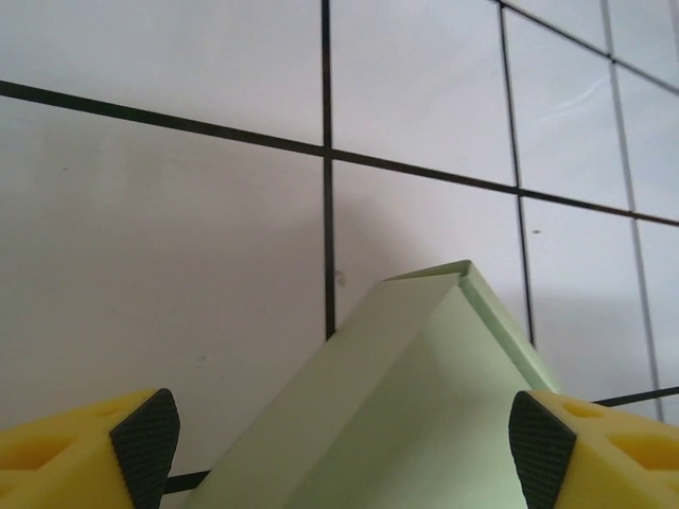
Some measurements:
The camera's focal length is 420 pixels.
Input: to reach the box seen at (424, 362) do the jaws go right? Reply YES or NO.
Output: YES
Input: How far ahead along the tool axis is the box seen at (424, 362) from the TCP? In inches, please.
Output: 0.4
